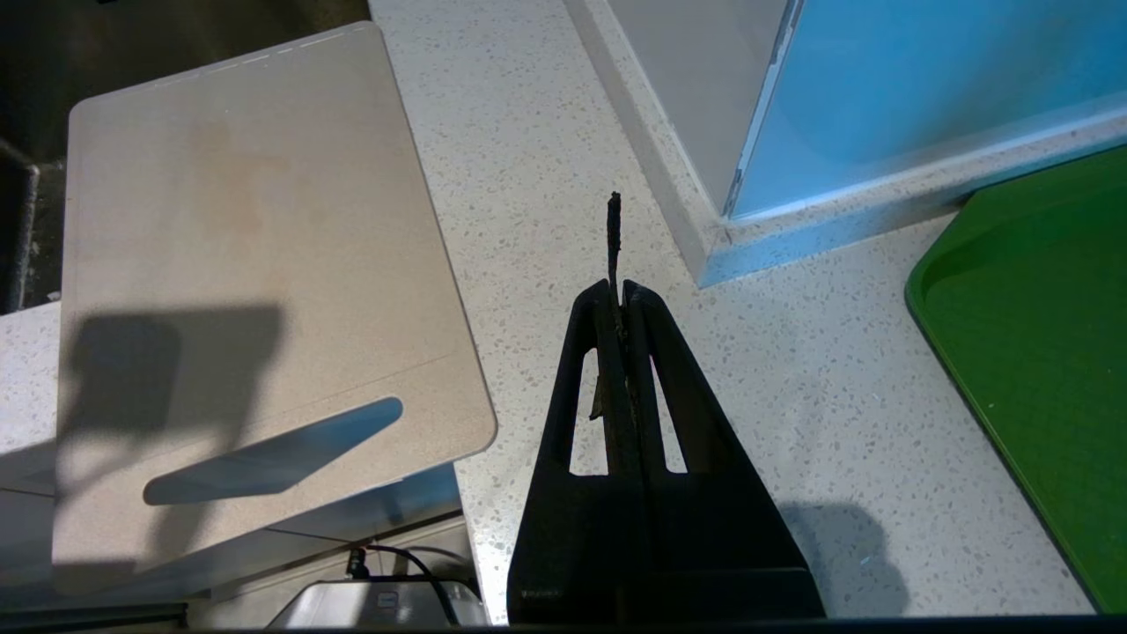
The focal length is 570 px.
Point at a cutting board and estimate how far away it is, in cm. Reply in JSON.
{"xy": [246, 263], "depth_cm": 39.4}
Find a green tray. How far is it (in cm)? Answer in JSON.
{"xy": [1039, 352], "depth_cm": 33.3}
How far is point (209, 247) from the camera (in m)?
0.401
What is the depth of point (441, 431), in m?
0.339
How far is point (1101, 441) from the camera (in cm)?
30.9
